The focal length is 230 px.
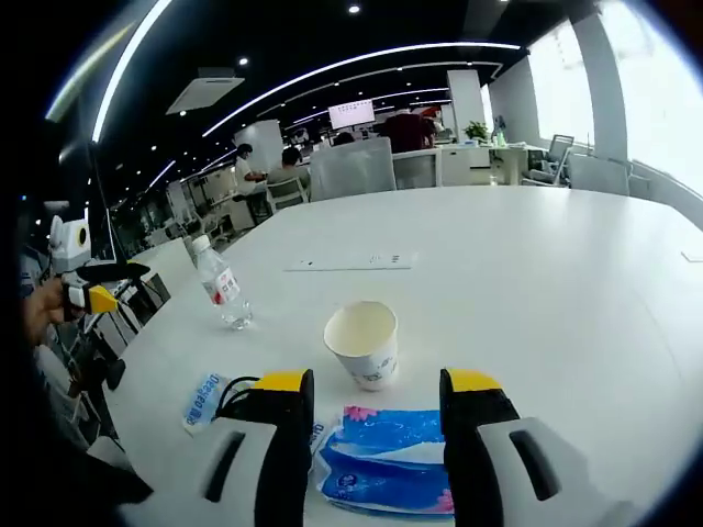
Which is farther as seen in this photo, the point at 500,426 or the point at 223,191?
the point at 223,191

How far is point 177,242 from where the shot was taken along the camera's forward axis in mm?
1636

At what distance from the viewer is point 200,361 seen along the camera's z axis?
310 mm

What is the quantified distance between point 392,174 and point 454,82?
4669mm

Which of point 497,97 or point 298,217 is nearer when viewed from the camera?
point 298,217

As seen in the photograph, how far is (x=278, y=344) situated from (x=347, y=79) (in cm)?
553.6

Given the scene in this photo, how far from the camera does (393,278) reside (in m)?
0.429

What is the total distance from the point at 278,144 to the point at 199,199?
7.715 ft

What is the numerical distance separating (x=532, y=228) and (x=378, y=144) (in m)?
0.878

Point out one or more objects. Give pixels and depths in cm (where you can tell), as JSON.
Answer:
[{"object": "bottle", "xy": [220, 288], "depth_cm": 32.8}, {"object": "white power strip", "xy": [352, 261], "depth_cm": 51.3}, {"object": "cup", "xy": [363, 340], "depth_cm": 23.1}, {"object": "tissue pack", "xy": [385, 474]}]

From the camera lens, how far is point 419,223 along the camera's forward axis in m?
0.632

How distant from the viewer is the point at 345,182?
1178 mm

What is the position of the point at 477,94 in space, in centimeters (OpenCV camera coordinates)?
(233.6, -376.5, 362.6)

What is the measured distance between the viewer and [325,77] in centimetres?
355.1

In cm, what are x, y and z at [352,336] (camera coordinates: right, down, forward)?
(-1.9, 7.2, 23.3)

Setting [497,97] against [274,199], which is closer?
[274,199]

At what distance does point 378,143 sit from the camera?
107.5 cm

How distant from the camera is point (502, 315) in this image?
293mm
